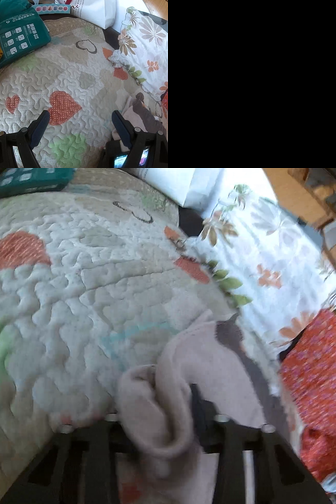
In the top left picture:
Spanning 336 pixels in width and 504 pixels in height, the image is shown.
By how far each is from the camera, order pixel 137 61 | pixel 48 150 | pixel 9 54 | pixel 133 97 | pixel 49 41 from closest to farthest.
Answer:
1. pixel 48 150
2. pixel 9 54
3. pixel 49 41
4. pixel 133 97
5. pixel 137 61

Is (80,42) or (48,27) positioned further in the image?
(80,42)

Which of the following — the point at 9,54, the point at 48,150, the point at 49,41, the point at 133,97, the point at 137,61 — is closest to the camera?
the point at 48,150

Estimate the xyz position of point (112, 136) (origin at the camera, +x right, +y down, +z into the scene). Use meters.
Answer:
(0.085, 0.151, 0.215)

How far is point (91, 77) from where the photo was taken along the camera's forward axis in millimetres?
308

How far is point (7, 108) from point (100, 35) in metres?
0.64

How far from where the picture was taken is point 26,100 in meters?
0.18

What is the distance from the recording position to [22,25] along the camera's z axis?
0.656ft

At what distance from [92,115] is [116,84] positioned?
180 millimetres

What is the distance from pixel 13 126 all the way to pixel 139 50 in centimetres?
57.0

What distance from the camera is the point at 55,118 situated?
18.9 cm

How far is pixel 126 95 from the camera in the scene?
0.34m

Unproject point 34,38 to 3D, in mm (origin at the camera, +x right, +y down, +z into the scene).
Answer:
(-166, -158, 239)

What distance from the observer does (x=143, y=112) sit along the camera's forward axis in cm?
28.8

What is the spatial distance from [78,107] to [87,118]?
0.129ft

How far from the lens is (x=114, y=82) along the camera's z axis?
344 millimetres

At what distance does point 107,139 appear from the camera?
208 millimetres

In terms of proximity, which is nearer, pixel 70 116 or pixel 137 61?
pixel 70 116

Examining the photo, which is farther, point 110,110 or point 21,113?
point 110,110

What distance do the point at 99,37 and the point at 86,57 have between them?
0.964ft

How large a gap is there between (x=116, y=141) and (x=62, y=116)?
135 millimetres

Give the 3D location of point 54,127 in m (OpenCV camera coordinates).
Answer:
(-0.067, 0.098, 0.174)

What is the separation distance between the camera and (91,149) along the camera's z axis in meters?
0.18
